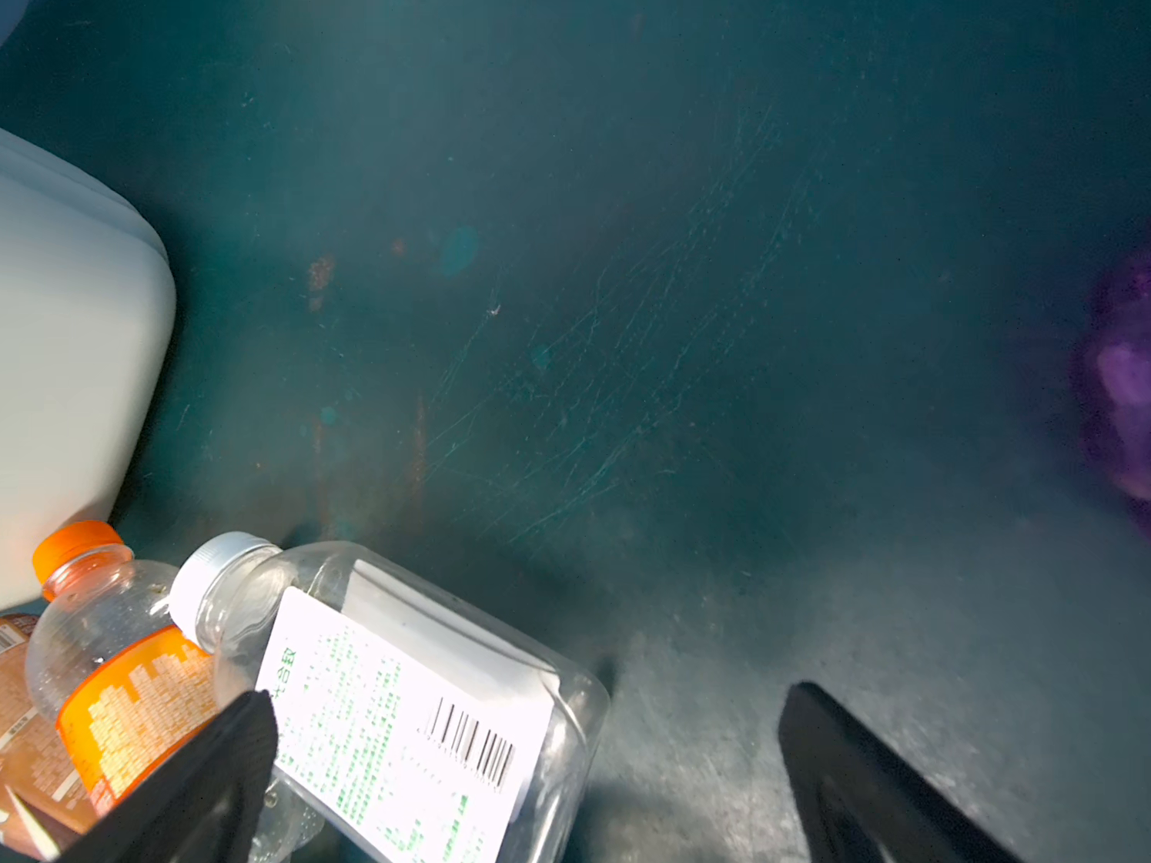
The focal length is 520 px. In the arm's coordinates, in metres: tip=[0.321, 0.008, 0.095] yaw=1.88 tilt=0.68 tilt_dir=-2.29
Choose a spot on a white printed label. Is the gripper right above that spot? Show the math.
White printed label: at (416, 761)
Spot straight below the gripper: (605, 605)
Error right in the image ≈ -0.047 m
Error up in the image ≈ -0.036 m
Image right, in the arm's axes = (cos(yaw), sin(yaw)) = (cos(1.88), sin(1.88)) = (-0.304, 0.953)
Image up, in the arm's axes = (-sin(yaw), cos(yaw)) = (-0.953, -0.304)
Move = error right × image right + error up × image up = -0.047 × (-0.304, 0.953) + (-0.036) × (-0.953, -0.304) = (0.049, -0.034) m
Target = tip + move = (0.321, 0.008) + (0.049, -0.034) = (0.370, -0.026) m
Length of the move = √(0.049² + (-0.034)²) = 0.060 m
Lined up (within 0.02 m)? 0.060 ≥ 0.02, so no
